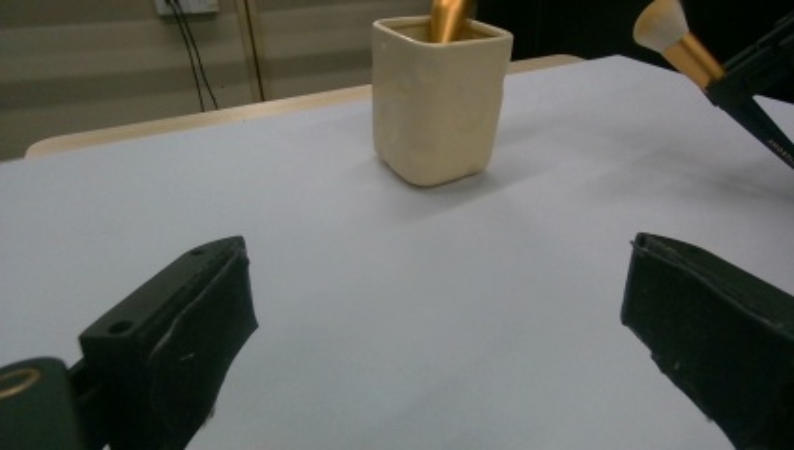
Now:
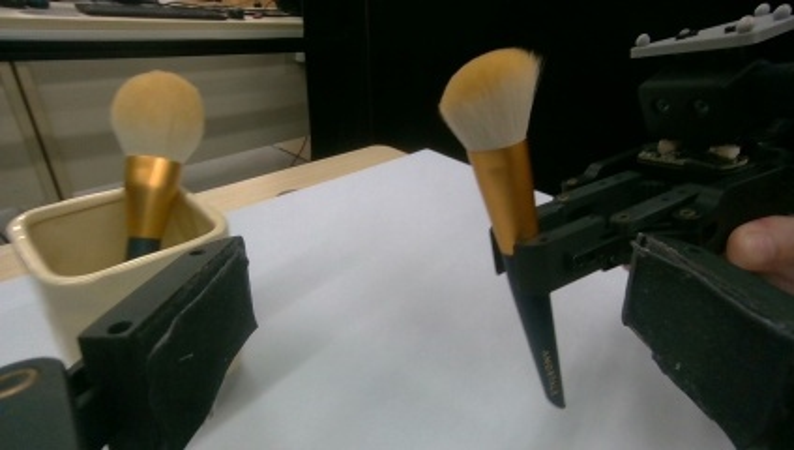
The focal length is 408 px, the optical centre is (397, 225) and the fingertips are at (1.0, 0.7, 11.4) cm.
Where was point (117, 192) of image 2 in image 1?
[421, 18]
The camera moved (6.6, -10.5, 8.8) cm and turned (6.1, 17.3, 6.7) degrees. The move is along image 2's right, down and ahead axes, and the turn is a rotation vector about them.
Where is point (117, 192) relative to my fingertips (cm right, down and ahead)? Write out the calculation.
Match in image 1: (421, 18)
Lens distortion: small
Corrected for the turn = (421, 18) rotated by (-6.1, -17.3, -6.7) degrees = (276, 70)
Shift in x = 276 − 117 = 159 px
Pixels from centre = 276 − 397 = -121 px
Depth = (focal length × move right − pixels from centre × move ahead) / shift = (408 × 6.6 − (-121) × 8.8) / 159 = (2692.8 − (-1064.8)) / 159 = 3757.6 / 159 = 23.6 cm
Right of the camera ≈ -16.4 cm
Down from the camera ≈ -1.9 cm
From the fingertips = (right, down, depth) − fingertips = (-16.4, -1.9, 23.6) − (1.0, 0.7, 11.4) = (-17.4, -2.6, 12.2) cm
Between the fingers? no
